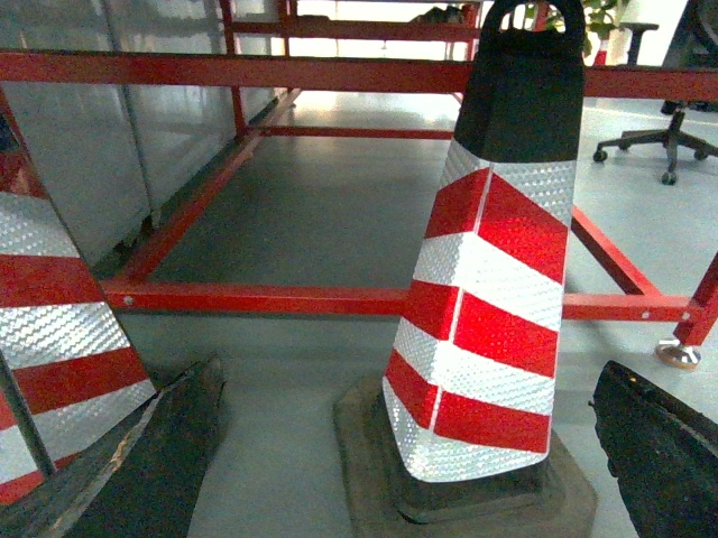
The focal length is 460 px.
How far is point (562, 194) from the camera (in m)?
0.459
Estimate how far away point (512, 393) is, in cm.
56.0
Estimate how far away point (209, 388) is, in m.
0.102
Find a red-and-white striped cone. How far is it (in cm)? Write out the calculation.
Position in the image: (472, 363)
Endpoints: (425, 233), (566, 247)
Apparent size = √((566 - 425)² + (247 - 233)²) = 142 px
Actual size ≈ 16.2 cm
Distance from the camera = focal length · actual size / apparent size = 460 · 16.2 / 142 = 52.5 cm
